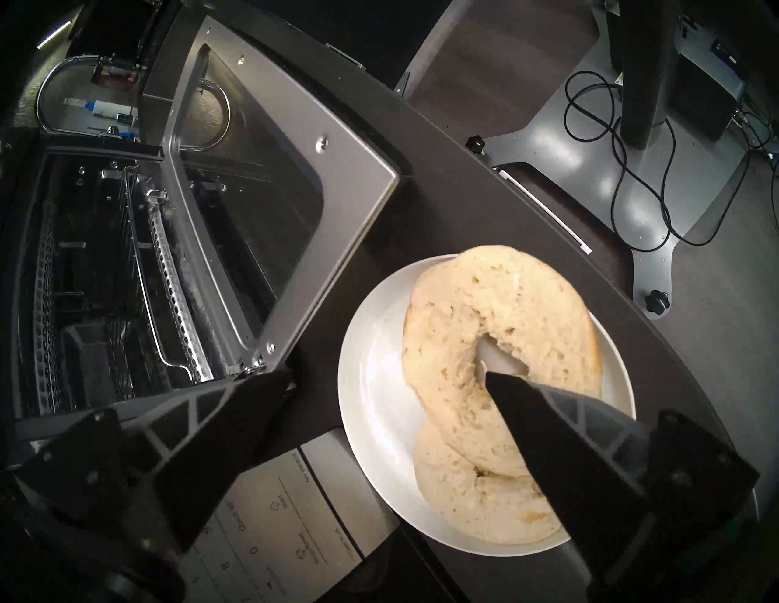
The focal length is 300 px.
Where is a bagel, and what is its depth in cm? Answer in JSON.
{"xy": [499, 509], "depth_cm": 14.7}
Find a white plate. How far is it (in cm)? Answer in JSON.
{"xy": [382, 413], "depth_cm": 20.7}
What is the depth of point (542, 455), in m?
0.078
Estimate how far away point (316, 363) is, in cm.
26.2
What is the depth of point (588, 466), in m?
0.061
